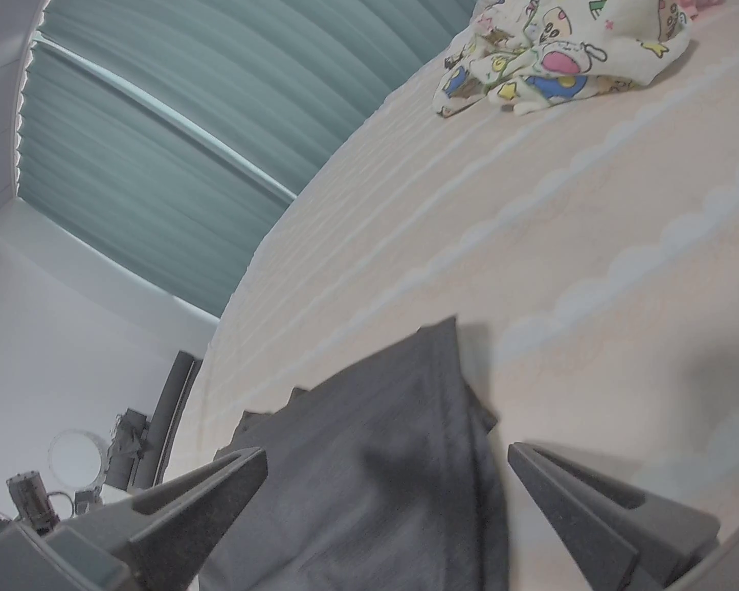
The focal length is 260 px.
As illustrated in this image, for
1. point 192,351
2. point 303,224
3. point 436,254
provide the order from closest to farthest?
point 436,254 → point 303,224 → point 192,351

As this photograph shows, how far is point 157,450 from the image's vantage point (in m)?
1.474

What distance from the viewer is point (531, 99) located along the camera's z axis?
179 mm

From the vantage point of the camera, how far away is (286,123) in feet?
4.267

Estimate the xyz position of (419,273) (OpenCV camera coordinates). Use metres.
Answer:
(0.035, -0.016, 0.188)

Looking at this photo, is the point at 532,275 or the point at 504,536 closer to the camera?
the point at 504,536

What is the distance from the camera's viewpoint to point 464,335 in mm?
133

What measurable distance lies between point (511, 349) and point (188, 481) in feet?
0.426

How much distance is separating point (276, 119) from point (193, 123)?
50.9 cm

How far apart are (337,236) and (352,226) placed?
0.122ft

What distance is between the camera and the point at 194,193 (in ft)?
5.057

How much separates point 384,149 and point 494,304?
17.21 inches

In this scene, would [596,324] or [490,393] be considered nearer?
[596,324]

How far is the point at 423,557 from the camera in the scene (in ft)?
0.223

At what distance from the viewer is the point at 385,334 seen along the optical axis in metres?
0.181

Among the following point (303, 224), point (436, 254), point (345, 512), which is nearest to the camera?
point (345, 512)

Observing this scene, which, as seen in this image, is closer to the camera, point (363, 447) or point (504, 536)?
point (504, 536)

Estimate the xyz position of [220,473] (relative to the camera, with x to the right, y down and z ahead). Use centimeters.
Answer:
(-4.6, 5.2, 6.3)

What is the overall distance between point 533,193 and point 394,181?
216 millimetres

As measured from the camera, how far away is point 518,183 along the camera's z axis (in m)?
0.155

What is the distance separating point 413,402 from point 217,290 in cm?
248.5

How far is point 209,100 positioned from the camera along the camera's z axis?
1.158 m

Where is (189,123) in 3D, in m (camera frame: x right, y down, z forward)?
(-1.031, -1.003, 1.217)
